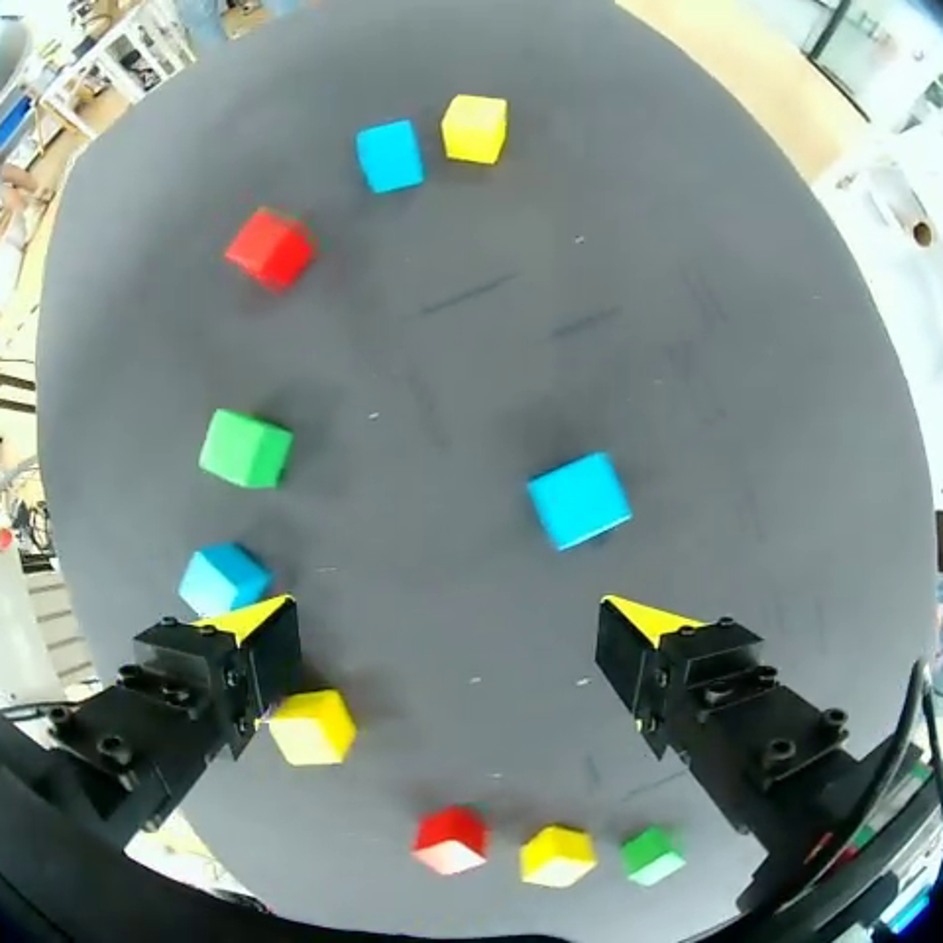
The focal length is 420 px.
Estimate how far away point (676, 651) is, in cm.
6.5
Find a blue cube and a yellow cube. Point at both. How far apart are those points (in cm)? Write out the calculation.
Blue cube: pixel (578, 499), depth ~ 15.6 cm
Yellow cube: pixel (474, 126), depth ~ 17.3 cm
Difference in the image plane ~ 20.1 cm
Depth difference = 17.3 - 15.6 = 1.7 cm
Total distance = sqrt(difference in the image plane**2 + depth difference**2) = sqrt(20.1**2 + 1.7**2) = 20.2 cm
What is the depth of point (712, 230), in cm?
18.6
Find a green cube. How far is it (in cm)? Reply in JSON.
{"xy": [246, 450], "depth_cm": 16.7}
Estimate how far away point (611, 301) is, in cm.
18.9
